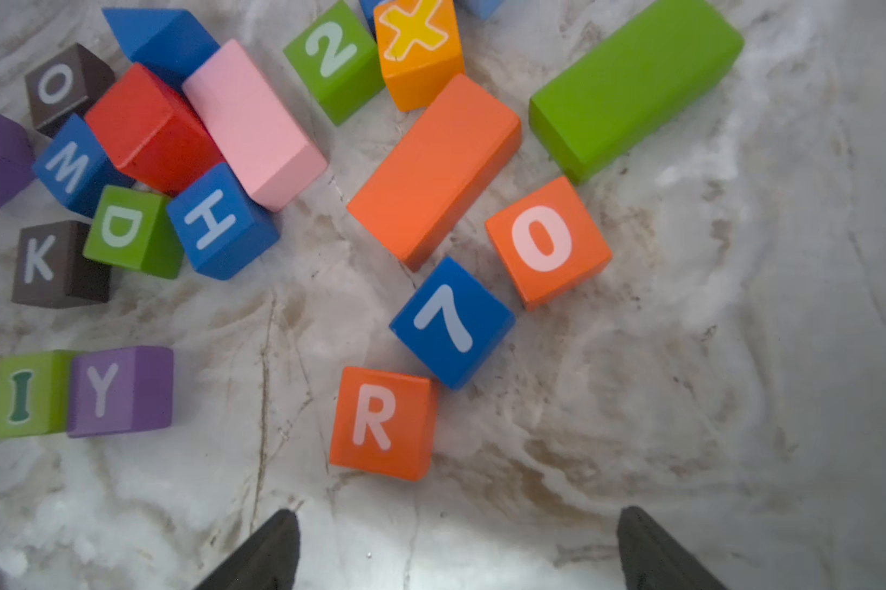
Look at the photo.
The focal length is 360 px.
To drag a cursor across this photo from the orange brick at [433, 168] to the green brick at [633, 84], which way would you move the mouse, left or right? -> Right.
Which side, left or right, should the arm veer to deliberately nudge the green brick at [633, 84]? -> Right.
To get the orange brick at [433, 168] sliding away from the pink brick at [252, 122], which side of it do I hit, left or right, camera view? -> Left.
